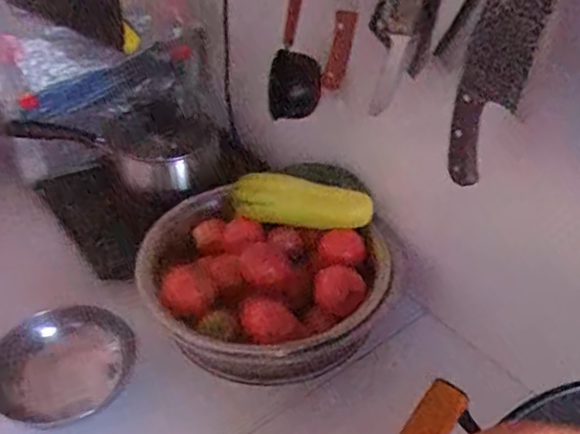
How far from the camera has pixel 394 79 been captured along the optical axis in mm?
722

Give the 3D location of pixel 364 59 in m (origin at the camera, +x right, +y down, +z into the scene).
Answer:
(0.089, -0.189, 0.732)

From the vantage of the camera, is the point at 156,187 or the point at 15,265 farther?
the point at 15,265

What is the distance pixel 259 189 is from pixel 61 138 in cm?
39.9

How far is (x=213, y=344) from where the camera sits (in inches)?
28.75

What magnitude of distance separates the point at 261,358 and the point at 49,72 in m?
0.596

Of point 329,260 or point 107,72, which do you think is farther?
point 107,72

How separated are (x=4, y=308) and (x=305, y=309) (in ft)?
3.043

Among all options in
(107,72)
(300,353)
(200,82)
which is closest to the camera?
(300,353)

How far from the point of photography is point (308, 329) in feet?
2.652

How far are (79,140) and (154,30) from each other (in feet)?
0.771

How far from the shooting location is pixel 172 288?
2.612ft

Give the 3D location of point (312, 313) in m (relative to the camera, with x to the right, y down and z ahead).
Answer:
(0.030, 0.128, 0.817)

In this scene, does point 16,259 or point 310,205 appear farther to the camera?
point 16,259

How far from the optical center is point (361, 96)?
0.767 metres

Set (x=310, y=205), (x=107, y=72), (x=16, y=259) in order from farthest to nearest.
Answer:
(x=16, y=259) → (x=107, y=72) → (x=310, y=205)

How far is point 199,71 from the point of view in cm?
118.2

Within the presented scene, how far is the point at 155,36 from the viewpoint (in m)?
1.101

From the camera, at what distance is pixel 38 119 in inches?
39.74

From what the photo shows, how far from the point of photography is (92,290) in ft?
4.625

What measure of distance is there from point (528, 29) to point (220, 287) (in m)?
0.489

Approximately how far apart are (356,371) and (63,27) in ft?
2.341

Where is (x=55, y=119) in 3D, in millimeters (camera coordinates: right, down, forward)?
(-390, -162, 1019)
